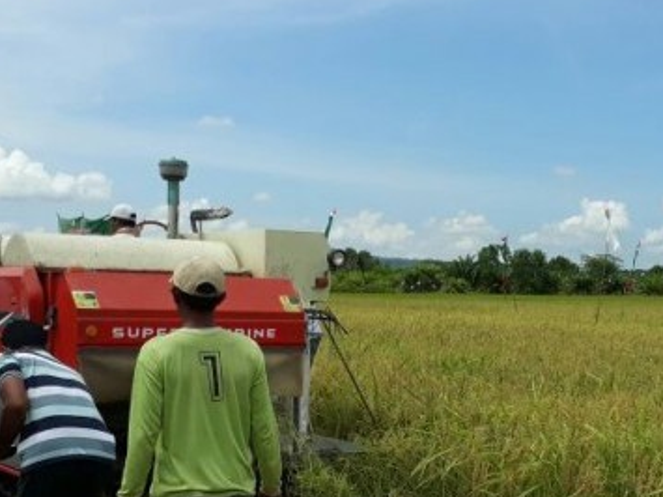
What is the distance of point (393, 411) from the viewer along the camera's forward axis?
26.6 ft

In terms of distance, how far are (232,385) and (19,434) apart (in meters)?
1.77

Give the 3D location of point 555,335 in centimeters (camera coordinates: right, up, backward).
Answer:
(336, -130, -1652)

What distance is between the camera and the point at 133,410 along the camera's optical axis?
4.18 m

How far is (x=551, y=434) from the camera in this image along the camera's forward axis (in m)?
6.10

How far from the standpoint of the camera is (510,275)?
5482cm

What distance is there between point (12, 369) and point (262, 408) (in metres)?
1.51

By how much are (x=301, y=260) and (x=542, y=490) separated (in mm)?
2830

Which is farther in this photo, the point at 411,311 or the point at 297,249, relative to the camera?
the point at 411,311

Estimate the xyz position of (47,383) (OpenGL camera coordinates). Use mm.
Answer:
(-1290, -627, -5281)

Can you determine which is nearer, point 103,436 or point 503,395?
point 103,436

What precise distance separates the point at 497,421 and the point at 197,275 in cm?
312

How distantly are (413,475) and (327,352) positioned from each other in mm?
5865

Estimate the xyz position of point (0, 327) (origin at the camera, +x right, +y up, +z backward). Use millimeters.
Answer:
(-1959, -485, -6947)

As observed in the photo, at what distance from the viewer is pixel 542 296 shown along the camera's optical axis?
163ft

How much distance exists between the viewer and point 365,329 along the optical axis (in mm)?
18756

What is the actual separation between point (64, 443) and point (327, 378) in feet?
16.4

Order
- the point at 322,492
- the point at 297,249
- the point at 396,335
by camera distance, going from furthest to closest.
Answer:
1. the point at 396,335
2. the point at 297,249
3. the point at 322,492

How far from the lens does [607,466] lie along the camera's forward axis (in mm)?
5474

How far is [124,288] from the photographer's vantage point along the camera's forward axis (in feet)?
21.7

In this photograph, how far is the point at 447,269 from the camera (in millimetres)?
56315

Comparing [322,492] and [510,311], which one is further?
[510,311]

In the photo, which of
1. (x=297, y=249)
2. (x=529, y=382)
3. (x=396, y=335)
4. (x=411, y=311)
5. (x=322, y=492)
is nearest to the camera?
(x=322, y=492)
